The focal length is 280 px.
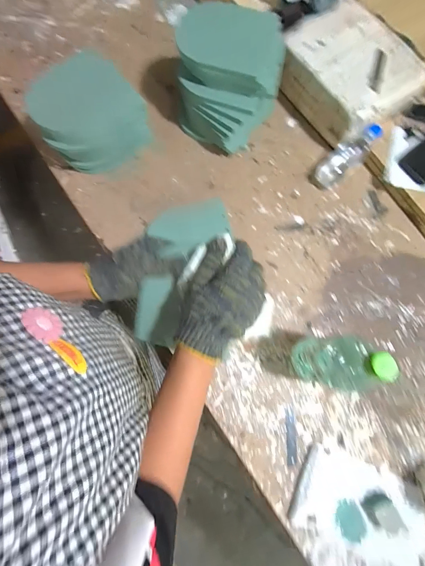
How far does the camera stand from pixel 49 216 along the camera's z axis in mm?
1475

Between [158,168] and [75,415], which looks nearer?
[75,415]

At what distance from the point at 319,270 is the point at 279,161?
10.05 inches

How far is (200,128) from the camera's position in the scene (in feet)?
1.982

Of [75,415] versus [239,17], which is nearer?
[75,415]

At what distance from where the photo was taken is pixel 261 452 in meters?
0.500

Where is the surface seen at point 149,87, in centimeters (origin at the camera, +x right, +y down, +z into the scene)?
(-15.8, -49.2, 68.4)

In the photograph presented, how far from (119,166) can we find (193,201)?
0.178 m

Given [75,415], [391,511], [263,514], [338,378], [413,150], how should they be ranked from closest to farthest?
[75,415], [338,378], [391,511], [413,150], [263,514]

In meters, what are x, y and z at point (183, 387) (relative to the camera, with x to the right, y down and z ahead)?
(-0.036, 0.125, 0.340)

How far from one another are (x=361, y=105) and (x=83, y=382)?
658mm

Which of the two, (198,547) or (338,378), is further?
(198,547)

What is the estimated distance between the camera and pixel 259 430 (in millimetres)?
508

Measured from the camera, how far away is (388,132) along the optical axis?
60.0cm

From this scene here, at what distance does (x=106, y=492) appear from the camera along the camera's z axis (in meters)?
0.230

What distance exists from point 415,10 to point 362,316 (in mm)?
762

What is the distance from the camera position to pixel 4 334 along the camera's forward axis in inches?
8.74

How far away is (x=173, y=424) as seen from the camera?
0.332m

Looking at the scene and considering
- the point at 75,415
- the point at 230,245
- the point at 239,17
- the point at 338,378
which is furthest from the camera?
the point at 239,17

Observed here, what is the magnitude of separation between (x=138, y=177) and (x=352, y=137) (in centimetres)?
44.9

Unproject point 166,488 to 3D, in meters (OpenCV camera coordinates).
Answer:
(-0.051, 0.227, 0.315)

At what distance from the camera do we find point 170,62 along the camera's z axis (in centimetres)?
67.0

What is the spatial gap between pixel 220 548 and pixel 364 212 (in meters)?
1.465
